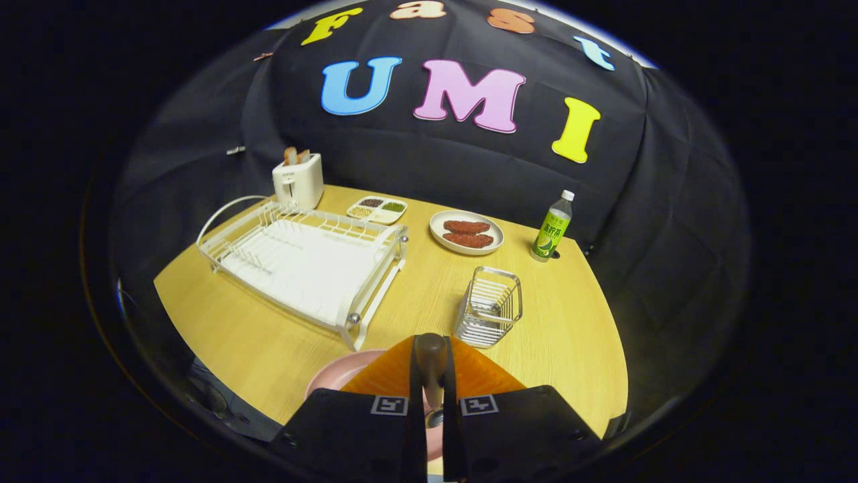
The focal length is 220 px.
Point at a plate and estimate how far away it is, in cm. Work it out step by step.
Location: (448, 215)
Edge pixels: (429, 226), (503, 239)
Apparent size = sqrt((503 - 429)^2 + (239 - 226)^2) = 75 px
Actual size ≈ 19.3 cm
Distance = focal length * actual size / apparent size = 220 * 19.3 / 75 = 56.6 cm
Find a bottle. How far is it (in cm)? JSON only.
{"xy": [558, 217], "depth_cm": 44.4}
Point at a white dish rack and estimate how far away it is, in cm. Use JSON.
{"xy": [317, 259], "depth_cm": 39.7}
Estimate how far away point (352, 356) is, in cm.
20.9
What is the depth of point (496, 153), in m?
0.635
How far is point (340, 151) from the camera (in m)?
0.672
